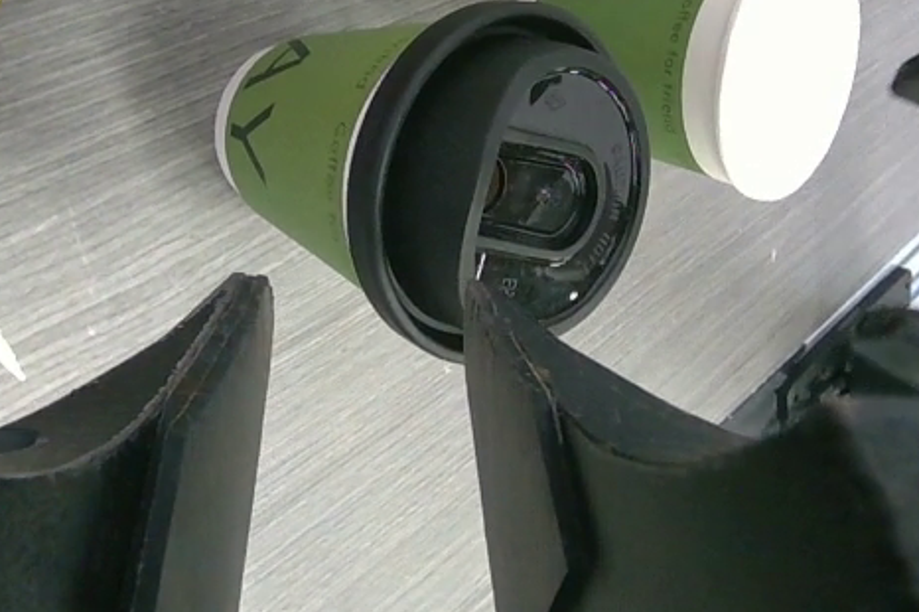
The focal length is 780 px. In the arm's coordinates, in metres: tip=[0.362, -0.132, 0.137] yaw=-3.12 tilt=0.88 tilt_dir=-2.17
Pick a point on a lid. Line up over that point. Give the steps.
Lid: at (789, 54)
Where the gripper would land: (147, 191)
Offset right in the image ~ 0.176 m
Offset up in the image ~ 0.043 m
Image right, in the arm's axes = (cos(yaw), sin(yaw)) = (cos(-3.12), sin(-3.12)) = (-1.000, -0.022)
Image up, in the arm's axes = (-sin(yaw), cos(yaw)) = (0.022, -1.000)
Move = offset right * image right + offset up * image up = 0.176 * (-1.000, -0.022) + 0.043 * (0.022, -1.000) = (-0.175, -0.047) m
Target = tip + move = (0.362, -0.132) + (-0.175, -0.047) = (0.187, -0.179) m
Distance to move = sqrt((-0.175)**2 + (-0.047)**2) = 0.181 m
Lined up before the move (within 0.02 m)? 0.181 >= 0.02, so no
